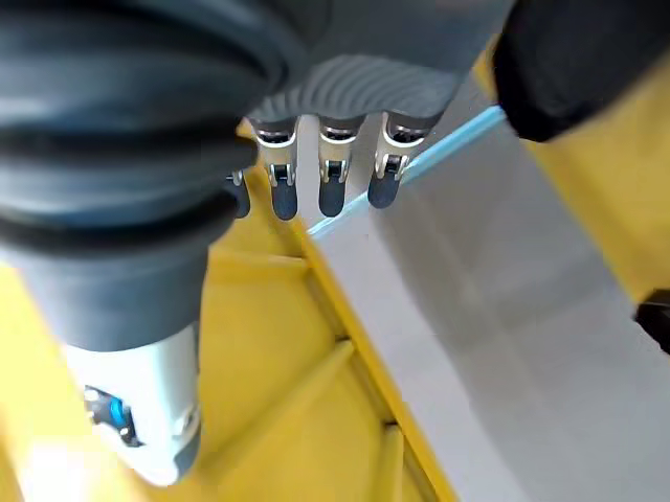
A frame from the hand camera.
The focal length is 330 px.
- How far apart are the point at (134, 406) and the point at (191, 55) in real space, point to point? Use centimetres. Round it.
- about 7 centimetres
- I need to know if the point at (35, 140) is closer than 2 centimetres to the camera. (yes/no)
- no
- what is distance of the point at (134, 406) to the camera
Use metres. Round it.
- about 0.08 metres
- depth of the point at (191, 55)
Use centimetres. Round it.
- about 4 centimetres
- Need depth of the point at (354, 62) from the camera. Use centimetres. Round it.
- about 7 centimetres
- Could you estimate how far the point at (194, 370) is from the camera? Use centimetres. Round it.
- about 9 centimetres
